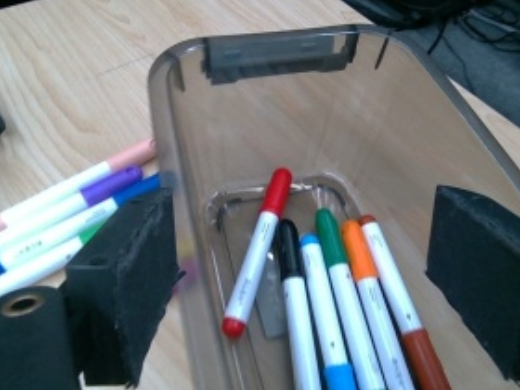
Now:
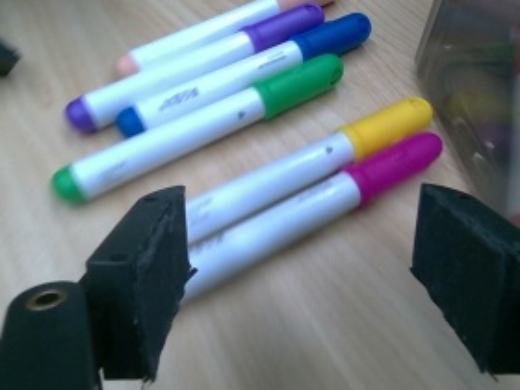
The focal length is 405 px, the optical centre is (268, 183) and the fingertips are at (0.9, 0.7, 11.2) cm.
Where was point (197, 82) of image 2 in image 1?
[44, 234]
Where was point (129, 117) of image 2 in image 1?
out of view
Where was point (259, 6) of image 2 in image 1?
[96, 171]
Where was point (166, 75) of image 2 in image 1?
[24, 230]
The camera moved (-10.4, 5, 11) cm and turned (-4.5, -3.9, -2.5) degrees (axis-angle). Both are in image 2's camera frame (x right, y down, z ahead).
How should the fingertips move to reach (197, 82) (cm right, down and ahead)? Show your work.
Match in image 1: (44, 234)
Lens distortion: small
Without the rotation = (44, 234) rotated by (4.5, 3.9, 2.5) degrees = (79, 192)
Shift in x = 79 - 197 = -118 px
Pixels from centre = 79 - 268 = -189 px
Depth = (focal length * move right - pixels from centre * move ahead) / shift = (405 * (-10.4) - (-189) * 11) / (-118) = (-4212 - (-2079)) / (-118) = -2133 / (-118) = 18.1 cm
Right of the camera = (x - centre x) * depth / focal length = (197 - 268) * 18.1 / 405 = -3.2 cm
Down from the camera = (y - centre y) * depth / focal length = (82 - 183) * 18.1 / 405 = -4.5 cm
From the fingertips = (right, down, depth) - fingertips = (-3.2, -4.5, 18.1) - (0.9, 0.7, 11.2) = (-4.1, -5.2, 6.9) cm
Would the fingertips close on that exact spot? no
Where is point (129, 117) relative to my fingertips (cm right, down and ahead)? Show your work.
Match in image 1: out of view, so can't triangulate
Depth by eye ≈ 16.4 cm
Right of the camera = (x - centre x) * depth / focal length = (129 - 268) * 16.4 / 405 = -5.6 cm
Down from the camera = (y - centre y) * depth / focal length = (117 - 183) * 16.4 / 405 = -2.7 cm
From the fingertips = (right, down, depth) - fingertips = (-5.6, -2.7, 16.4) - (0.9, 0.7, 11.2) = (-6.5, -3.4, 5.2) cm
Would the fingertips close on that exact spot? no
